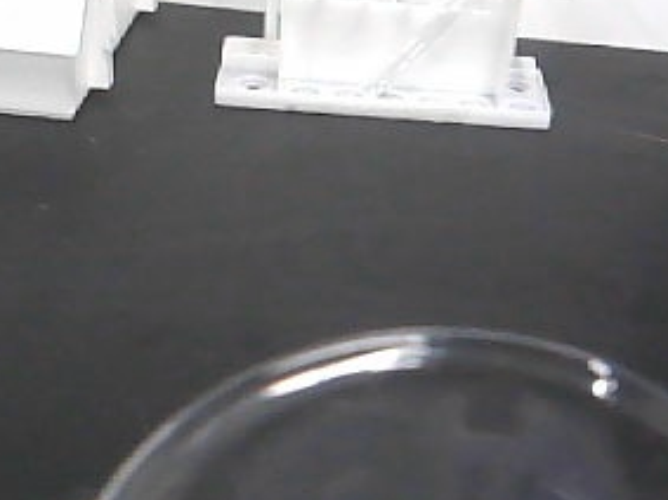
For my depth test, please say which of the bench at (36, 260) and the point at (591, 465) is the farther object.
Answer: bench at (36, 260)
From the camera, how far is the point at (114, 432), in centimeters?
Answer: 49.3
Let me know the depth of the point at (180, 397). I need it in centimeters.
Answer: 51.5
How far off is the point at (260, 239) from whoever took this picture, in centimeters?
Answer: 62.6
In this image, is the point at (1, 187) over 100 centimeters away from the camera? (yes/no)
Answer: No
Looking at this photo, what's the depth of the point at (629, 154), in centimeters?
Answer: 73.1
